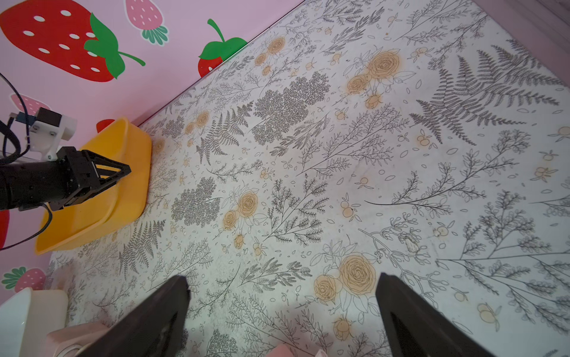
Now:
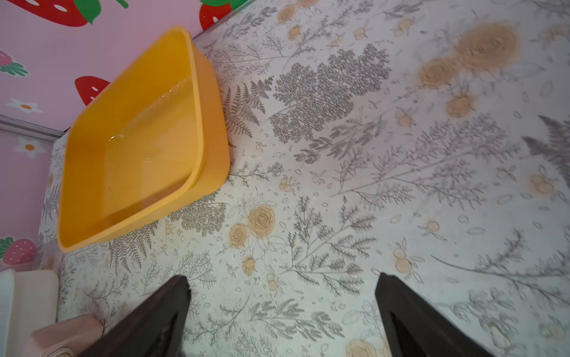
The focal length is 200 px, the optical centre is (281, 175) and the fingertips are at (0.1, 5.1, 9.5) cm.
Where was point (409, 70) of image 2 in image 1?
[341, 84]
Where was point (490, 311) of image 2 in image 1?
[404, 229]
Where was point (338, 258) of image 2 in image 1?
[304, 218]
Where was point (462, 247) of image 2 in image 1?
[383, 190]
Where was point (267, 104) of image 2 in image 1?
[249, 120]
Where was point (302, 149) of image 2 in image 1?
[275, 147]
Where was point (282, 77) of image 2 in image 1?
[259, 100]
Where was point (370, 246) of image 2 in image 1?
[325, 204]
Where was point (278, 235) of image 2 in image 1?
[261, 212]
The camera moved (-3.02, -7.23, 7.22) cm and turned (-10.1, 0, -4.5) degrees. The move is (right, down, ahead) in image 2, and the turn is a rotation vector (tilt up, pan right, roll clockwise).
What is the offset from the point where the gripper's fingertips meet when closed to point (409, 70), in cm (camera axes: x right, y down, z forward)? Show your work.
Match in image 1: (341, 84)
Lens distortion: small
Without the rotation = (341, 84) rotated by (10.1, 0, 4.5) degrees = (356, 43)
Parallax in x = 356 - 409 = -53 px
Pixels from centre = 356 - 281 = 75 px
Depth = (focal length * move right - pixels from centre * move ahead) / parallax = (200 * (-3.02) - 75 * 7.22) / (-53) = (-604 - 541.5) / (-53) = -1145.5 / (-53) = 21.6 cm
Right of the camera ~ 13.8 cm
Down from the camera ~ -10.5 cm
Offset = (right, down, depth) - fingertips = (13.8, -10.5, 21.6) - (0.1, 5.1, 9.5) = (13.7, -15.6, 12.1) cm
Is that point where the fingertips would close? no
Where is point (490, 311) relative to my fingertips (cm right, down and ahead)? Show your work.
Match in image 1: (404, 229)
Lens distortion: small
Without the rotation = (404, 229) rotated by (10.1, 0, 4.5) degrees = (397, 202)
Parallax in y = 202 - 311 = -109 px
Pixels from centre = 202 - 175 = 27 px
Depth = (focal length * move down - pixels from centre * move ahead) / parallax = (200 * (-7.23) - 27 * 7.22) / (-109) = (-1446 - 194.94) / (-109) = -1640.94 / (-109) = 15.1 cm
Right of the camera ~ 15.8 cm
Down from the camera ~ 9.7 cm
Offset = (right, down, depth) - fingertips = (15.8, 9.7, 15.1) - (0.1, 5.1, 9.5) = (15.7, 4.6, 5.6) cm
Is that point where the fingertips would close? no
